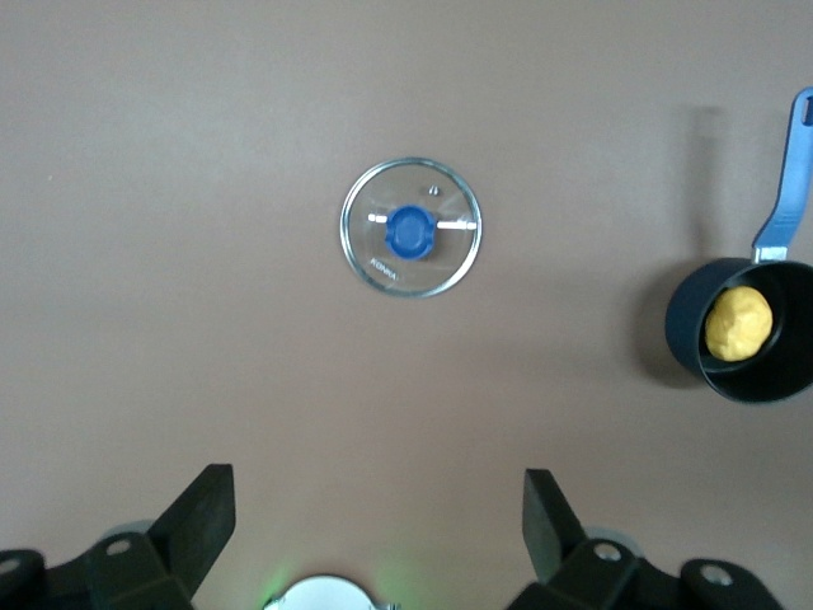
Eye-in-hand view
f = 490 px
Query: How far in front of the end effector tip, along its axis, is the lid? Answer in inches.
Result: 16.0 in
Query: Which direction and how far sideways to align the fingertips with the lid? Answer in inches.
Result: Right 0.5 in
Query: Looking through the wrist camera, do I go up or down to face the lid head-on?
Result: Up
